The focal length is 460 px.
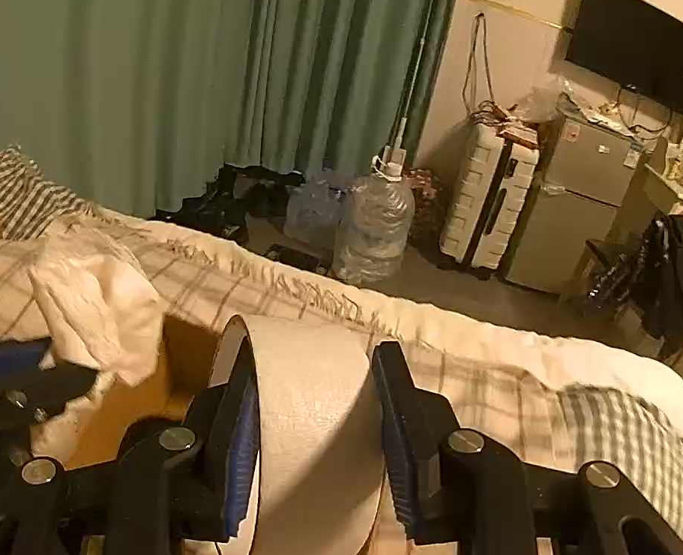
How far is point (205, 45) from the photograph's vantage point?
5.337 feet

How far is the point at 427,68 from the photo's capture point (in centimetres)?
199.3

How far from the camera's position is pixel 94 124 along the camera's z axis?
1142 mm

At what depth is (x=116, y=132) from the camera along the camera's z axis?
1271 mm

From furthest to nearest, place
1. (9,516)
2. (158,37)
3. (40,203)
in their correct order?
(158,37)
(40,203)
(9,516)

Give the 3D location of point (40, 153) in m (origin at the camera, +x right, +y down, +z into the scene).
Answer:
(-0.765, -0.300, 0.966)

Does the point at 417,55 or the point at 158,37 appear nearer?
the point at 158,37

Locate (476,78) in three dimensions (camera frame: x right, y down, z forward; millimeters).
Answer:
(639, -911, 1948)

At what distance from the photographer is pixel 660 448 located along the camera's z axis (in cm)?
37.9

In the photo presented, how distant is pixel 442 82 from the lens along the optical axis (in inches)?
79.03

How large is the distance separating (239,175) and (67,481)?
2338mm

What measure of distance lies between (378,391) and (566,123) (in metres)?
1.850

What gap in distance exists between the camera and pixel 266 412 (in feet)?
0.320

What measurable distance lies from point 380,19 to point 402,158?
0.684m

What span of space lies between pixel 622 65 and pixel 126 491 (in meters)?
2.323

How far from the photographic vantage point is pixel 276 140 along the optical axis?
2339 millimetres

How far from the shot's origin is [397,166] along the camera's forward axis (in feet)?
5.630

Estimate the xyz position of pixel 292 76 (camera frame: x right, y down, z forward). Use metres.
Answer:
(-0.238, -0.997, 2.140)

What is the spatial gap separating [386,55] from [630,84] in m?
1.207

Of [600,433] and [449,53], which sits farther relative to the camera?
[449,53]

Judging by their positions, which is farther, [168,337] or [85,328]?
[168,337]

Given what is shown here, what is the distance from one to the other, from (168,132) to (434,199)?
1149 mm

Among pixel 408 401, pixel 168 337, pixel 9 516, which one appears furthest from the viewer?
pixel 168 337
